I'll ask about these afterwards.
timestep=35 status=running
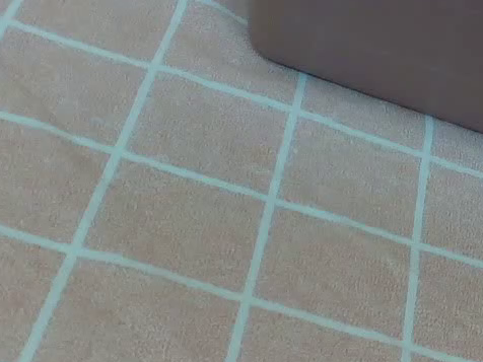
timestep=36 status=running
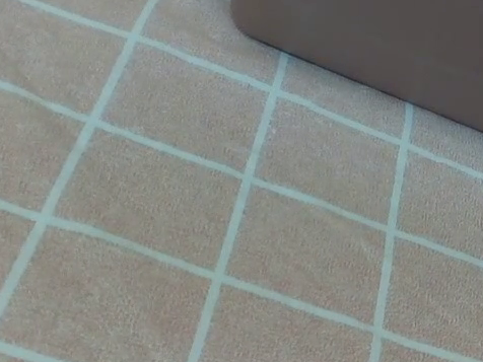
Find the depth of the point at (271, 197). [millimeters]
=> 272
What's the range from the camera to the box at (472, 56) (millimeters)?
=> 287
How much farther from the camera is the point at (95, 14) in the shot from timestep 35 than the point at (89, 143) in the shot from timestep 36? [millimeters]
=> 47
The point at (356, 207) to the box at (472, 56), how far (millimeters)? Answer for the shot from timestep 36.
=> 62
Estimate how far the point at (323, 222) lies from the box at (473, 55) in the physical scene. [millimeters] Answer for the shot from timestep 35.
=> 73
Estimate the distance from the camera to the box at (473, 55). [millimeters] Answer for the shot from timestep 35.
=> 285
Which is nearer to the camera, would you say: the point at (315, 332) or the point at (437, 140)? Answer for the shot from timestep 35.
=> point at (315, 332)
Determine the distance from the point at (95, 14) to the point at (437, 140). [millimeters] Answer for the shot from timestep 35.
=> 122
